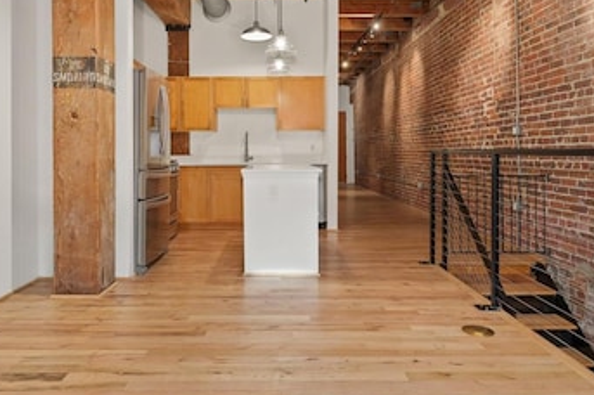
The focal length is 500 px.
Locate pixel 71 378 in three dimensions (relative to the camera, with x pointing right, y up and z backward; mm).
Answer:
(-1129, -893, -2528)

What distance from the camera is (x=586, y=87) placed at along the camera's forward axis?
424 cm

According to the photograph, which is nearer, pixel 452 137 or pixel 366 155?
pixel 452 137

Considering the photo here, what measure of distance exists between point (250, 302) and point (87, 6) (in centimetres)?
257

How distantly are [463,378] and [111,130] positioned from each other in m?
3.09

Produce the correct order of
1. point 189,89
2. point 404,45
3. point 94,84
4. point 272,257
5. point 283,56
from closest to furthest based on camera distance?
1. point 94,84
2. point 272,257
3. point 283,56
4. point 189,89
5. point 404,45

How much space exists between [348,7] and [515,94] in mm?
4221

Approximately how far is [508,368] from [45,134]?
12.8 ft

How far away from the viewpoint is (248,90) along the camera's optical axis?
7495 millimetres

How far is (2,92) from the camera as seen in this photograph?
143 inches

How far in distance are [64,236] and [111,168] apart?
24.8 inches

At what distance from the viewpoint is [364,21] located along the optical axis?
9.67 meters

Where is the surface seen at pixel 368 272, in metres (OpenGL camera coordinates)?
(0.63, -0.66, -4.59)

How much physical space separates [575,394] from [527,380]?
0.68 ft

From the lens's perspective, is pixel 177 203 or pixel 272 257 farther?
pixel 177 203

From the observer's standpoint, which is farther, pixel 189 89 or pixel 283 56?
pixel 189 89

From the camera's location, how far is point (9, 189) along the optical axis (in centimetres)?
380

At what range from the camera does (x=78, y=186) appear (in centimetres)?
376

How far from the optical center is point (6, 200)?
12.3 feet

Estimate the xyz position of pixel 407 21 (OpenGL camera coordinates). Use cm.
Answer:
(218, 350, -959)

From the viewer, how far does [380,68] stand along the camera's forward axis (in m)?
12.5

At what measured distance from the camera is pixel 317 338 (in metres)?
3.06

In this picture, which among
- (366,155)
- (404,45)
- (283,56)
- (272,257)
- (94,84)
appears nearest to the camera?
(94,84)
